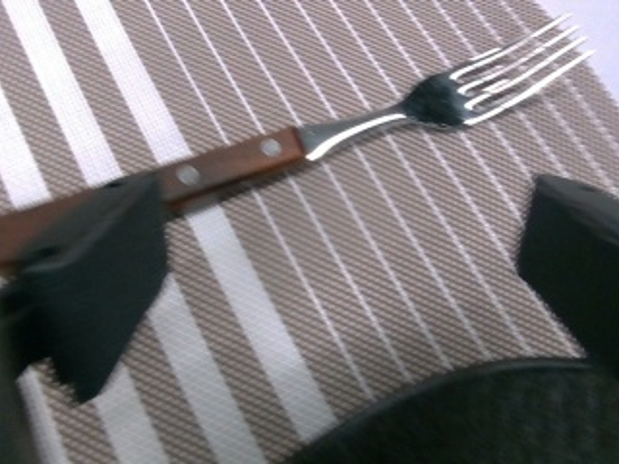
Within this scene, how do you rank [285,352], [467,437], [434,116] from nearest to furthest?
[467,437] < [285,352] < [434,116]

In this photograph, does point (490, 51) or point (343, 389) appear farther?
point (490, 51)

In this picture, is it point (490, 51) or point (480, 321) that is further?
point (490, 51)

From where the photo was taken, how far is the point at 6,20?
0.145 m

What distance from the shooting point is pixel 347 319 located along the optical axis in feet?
0.419

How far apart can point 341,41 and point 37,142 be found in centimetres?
11.0

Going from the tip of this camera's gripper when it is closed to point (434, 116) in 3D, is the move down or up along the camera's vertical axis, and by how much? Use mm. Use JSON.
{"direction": "up", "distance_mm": 36}

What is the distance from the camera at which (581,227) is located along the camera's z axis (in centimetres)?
7.5

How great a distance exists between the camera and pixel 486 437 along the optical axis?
10.4 cm

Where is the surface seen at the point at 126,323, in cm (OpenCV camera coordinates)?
(-3.4, 1.7, 7.7)

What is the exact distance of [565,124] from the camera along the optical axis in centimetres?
15.7

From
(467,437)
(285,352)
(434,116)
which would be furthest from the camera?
(434,116)

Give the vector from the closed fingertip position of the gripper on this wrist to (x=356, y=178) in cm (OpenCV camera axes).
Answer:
(1.0, -1.3, 3.4)

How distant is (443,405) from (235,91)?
0.385 ft

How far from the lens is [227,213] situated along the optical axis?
133 mm

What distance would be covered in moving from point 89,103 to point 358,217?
0.097 m

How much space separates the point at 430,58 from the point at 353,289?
94 millimetres

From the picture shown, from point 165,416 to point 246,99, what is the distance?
4.06 inches

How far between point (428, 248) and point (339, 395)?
5.4 centimetres

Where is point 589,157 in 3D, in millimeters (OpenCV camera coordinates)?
(104, -28, 153)

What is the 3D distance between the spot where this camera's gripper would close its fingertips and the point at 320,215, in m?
0.029

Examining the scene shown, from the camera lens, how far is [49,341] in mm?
64

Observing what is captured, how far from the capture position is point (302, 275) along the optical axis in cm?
13.0

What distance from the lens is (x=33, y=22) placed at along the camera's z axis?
0.146m

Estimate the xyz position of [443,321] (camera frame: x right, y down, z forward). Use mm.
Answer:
(42, 28, 131)

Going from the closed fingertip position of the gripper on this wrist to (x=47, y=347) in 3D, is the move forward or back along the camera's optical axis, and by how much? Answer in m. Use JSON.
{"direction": "back", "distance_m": 0.043}

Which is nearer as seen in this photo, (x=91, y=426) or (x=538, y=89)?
(x=91, y=426)
